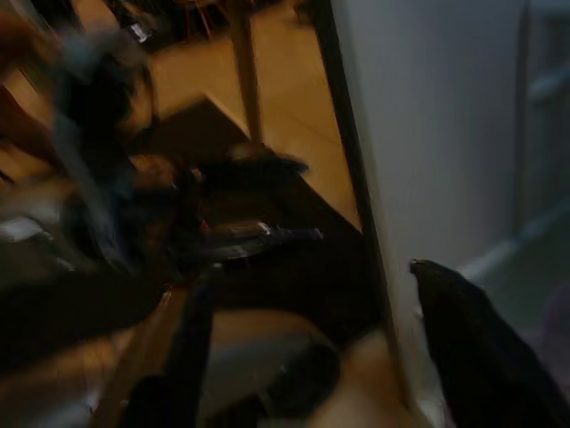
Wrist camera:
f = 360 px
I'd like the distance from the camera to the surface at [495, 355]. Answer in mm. 70 mm.
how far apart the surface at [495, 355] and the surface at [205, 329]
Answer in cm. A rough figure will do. 7 cm.
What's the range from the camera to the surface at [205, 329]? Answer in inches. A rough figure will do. 4 in.
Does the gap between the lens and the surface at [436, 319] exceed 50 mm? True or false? True.
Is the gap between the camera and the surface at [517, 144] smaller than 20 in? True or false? True.
